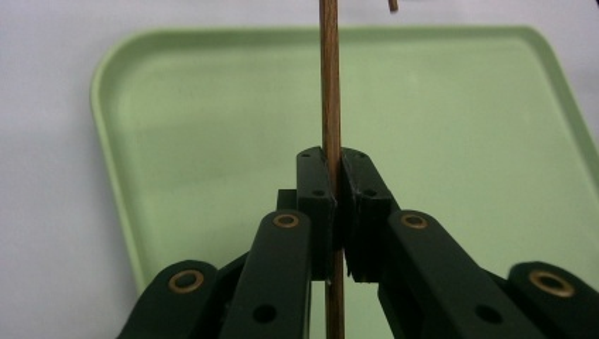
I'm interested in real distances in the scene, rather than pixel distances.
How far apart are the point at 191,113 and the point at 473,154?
0.194m

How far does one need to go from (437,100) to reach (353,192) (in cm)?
16.8

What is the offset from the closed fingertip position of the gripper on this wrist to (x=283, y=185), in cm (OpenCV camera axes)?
(-1.8, 0.6, 4.0)

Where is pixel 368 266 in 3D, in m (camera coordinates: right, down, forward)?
(0.019, 0.026, 0.083)

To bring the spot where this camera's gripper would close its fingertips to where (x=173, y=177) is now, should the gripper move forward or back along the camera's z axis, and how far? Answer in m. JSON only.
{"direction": "forward", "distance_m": 0.020}

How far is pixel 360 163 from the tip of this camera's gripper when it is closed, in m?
0.017

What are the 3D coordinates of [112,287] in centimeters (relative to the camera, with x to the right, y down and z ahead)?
(-7.2, 4.5, 11.6)

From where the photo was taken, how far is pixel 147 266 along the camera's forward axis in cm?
11.8

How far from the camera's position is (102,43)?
5.31 inches

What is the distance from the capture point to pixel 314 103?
0.561 ft

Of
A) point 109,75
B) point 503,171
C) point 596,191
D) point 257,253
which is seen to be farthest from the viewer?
point 596,191

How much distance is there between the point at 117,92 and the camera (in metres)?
0.128

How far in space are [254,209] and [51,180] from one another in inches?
3.15

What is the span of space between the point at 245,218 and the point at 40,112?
91mm

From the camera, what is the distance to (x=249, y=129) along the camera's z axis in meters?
0.151

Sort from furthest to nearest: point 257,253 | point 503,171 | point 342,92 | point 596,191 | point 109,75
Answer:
1. point 596,191
2. point 503,171
3. point 342,92
4. point 109,75
5. point 257,253

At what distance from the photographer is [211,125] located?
14.4 centimetres

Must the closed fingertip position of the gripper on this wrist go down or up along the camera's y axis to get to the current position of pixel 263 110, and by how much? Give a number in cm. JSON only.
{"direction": "up", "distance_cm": 3.2}

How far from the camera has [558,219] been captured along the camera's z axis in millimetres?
249

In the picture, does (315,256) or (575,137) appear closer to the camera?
(315,256)

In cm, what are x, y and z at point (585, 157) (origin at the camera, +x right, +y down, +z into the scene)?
(26.6, -1.1, 28.4)

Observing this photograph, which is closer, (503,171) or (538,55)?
(503,171)

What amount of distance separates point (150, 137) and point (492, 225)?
220 millimetres

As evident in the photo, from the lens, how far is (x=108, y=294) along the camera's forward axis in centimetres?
11.5

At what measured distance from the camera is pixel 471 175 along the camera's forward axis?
0.214 meters

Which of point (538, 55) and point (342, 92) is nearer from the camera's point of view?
point (342, 92)

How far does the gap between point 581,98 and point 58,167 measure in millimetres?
447
